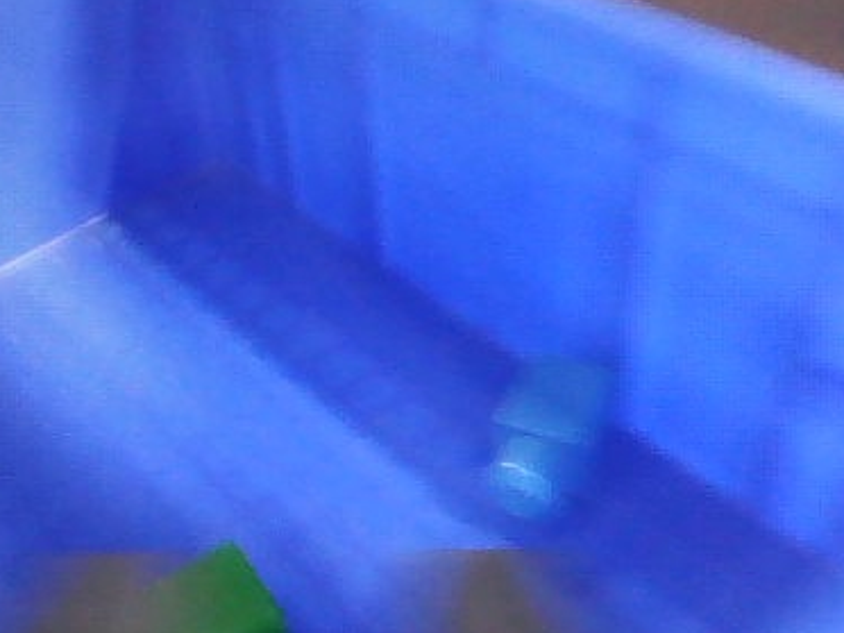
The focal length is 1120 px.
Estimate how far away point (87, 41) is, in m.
0.502
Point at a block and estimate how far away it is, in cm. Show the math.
Position in the image: (545, 427)
Edges: (516, 516), (568, 361)
Size in the image = √((568 − 516)² + (516 − 361)²) = 163 px
Physical size ≈ 5.9 cm
Depth = focal length × physical size / size in the image = 1120 × 5.9 / 163 = 40.5 cm
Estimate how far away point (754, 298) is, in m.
0.347
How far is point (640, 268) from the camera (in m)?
0.377
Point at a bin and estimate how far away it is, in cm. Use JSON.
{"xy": [534, 153], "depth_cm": 38.8}
